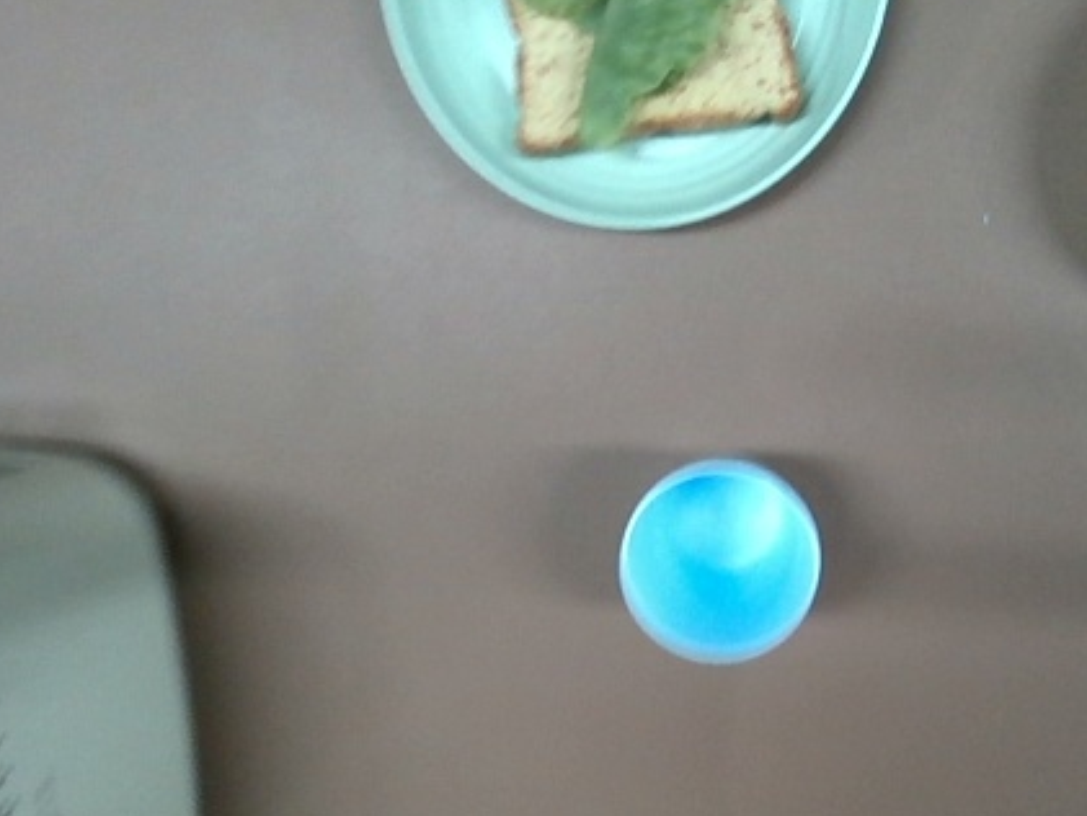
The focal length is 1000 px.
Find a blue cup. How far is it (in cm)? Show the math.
Position in the image: (719, 553)
Edges: (720, 460), (720, 662)
Size in pixels = 662 - 460 = 202 px
Actual size ≈ 8.8 cm
Distance from the camera = focal length × actual size / size in pixels = 1000 × 8.8 / 202 = 43.6 cm
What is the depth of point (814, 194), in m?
0.425
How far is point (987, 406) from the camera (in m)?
0.445
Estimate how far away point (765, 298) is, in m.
0.438
